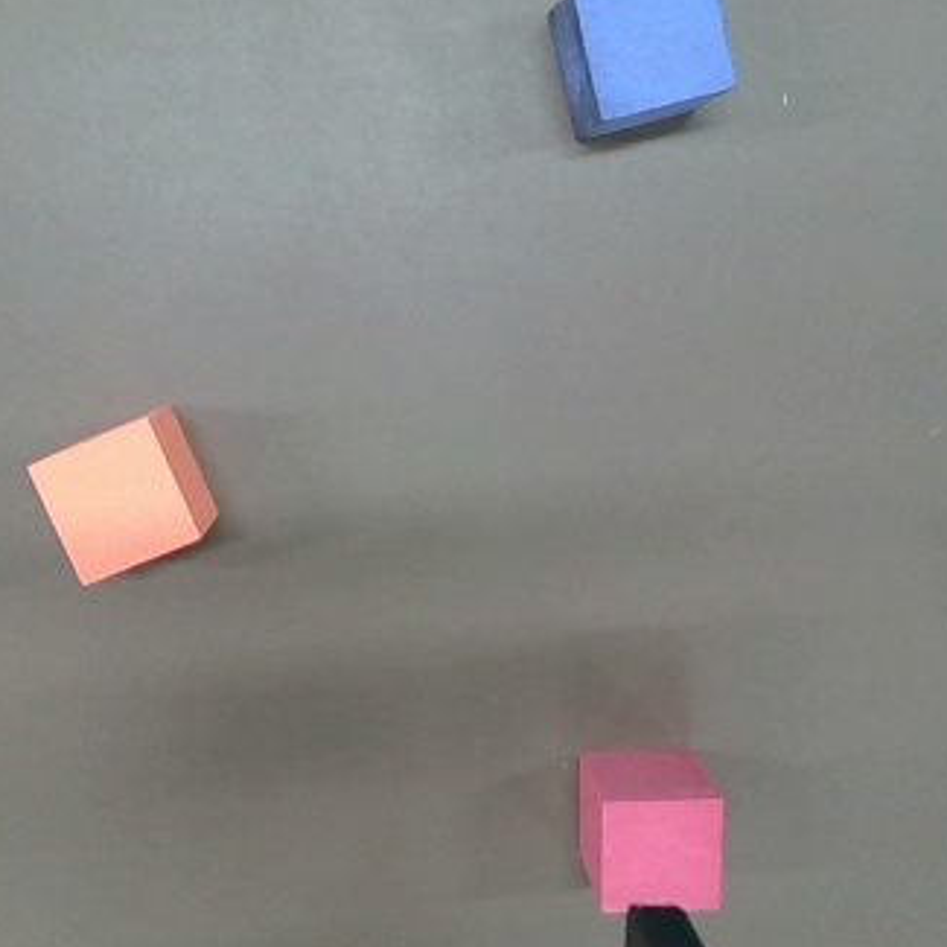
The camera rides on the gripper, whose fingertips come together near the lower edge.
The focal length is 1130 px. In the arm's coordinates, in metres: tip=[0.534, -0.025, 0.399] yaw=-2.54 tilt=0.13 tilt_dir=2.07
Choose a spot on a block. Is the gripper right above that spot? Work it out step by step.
Block: pixel (129, 502)
Spot straight below the gripper: (356, 452)
Gap right in the picture ≈ -0.099 m
Gap up in the picture ≈ -0.011 m
Picture right, in the arm's axes = (cos(yaw), sin(yaw)) = (cos(-2.54), sin(-2.54)) = (-0.824, -0.566)
Picture up, in the arm's axes = (-sin(yaw), cos(yaw)) = (0.566, -0.824)
Move = gap right × picture right + gap up × picture up = -0.099 × (-0.824, -0.566) + (-0.011) × (0.566, -0.824) = (0.075, 0.065) m
Target = tip + move = (0.534, -0.025) + (0.075, 0.065) = (0.609, 0.040) m
Length of the move = √(0.075² + 0.065²) = 0.099 m
Lined up (within 0.02 m)? 0.099 ≥ 0.02, so no
